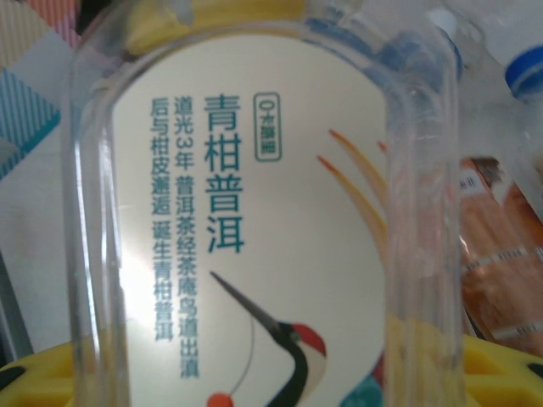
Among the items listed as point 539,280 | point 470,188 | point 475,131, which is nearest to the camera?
point 539,280

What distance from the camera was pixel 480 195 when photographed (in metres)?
0.162

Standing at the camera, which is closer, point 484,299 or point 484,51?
point 484,299

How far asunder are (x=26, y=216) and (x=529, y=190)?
20.09 inches

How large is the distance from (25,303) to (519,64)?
0.469 m

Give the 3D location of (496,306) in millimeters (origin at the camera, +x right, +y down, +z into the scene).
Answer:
(102, 45, 147)

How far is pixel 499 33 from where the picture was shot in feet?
0.762

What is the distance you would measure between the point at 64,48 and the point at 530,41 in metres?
0.584

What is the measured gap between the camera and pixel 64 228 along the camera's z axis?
0.371 metres

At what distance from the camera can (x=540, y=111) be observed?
233 mm

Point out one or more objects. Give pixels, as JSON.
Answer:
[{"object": "white crane label", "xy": [254, 212]}]

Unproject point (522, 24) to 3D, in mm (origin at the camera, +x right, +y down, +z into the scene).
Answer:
(177, -126, 230)

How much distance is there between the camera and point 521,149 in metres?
0.226

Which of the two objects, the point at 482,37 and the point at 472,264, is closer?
the point at 472,264

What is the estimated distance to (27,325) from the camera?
1.063ft

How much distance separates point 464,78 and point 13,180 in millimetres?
559

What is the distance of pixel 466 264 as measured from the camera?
15.6cm

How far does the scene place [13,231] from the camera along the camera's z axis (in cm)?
40.9
